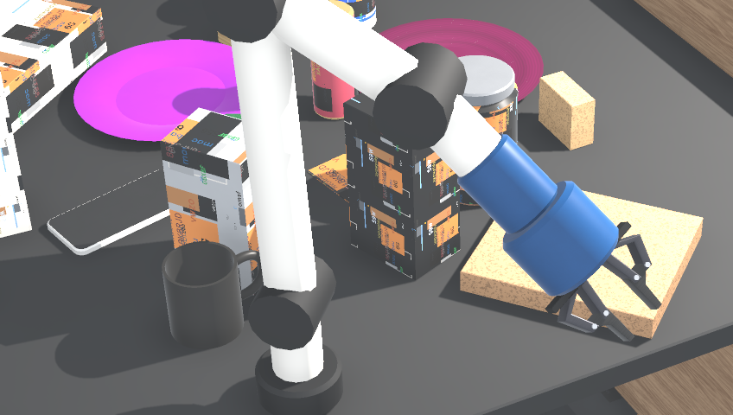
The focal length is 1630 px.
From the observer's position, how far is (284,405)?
1.490m

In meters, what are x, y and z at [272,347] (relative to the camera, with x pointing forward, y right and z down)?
(1.486, -0.085, 0.128)

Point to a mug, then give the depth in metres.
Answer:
(207, 304), 1.557 metres

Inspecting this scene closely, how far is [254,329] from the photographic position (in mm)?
1455

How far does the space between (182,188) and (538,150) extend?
0.441m

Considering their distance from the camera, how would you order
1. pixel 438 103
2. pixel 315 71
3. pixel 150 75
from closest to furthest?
pixel 438 103, pixel 315 71, pixel 150 75

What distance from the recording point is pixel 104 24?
6.949 feet

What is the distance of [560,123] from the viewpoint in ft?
6.048

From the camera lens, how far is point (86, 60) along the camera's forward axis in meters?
2.022

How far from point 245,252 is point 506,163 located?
37.7 cm

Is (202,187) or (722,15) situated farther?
(722,15)

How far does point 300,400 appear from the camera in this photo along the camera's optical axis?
4.869 feet

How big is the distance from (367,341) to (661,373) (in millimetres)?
865

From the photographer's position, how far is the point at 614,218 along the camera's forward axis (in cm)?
169.3

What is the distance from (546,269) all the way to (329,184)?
523 mm

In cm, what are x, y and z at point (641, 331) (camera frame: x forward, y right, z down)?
(157.5, 26.6, 12.0)

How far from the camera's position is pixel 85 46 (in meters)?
2.013

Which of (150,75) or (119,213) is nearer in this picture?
(119,213)

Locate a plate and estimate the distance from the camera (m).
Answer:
(157, 87), 1.978 m
